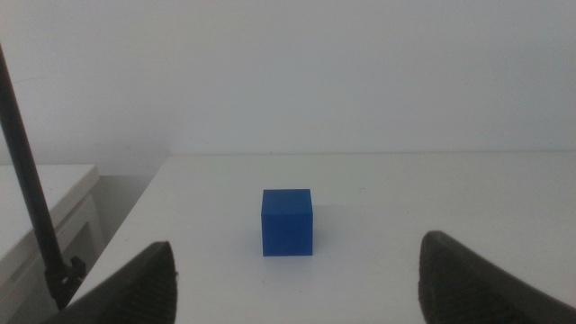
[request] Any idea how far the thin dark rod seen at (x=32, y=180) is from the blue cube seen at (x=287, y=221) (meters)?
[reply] About 0.270 m.
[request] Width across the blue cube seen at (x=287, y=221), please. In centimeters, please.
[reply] About 5.0 cm.
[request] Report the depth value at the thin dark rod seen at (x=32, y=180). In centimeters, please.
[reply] About 42.8 cm.
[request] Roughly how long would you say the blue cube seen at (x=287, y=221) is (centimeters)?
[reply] About 7.0 cm.
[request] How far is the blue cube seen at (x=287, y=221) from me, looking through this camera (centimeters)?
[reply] About 40.2 cm.
